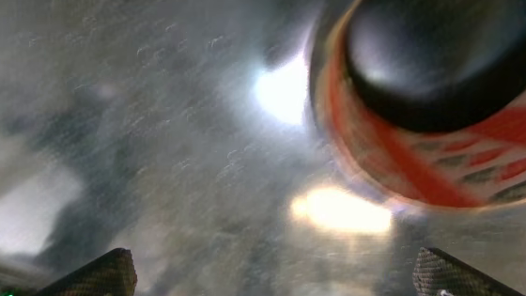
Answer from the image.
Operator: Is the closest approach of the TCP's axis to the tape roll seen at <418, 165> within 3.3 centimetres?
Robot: No
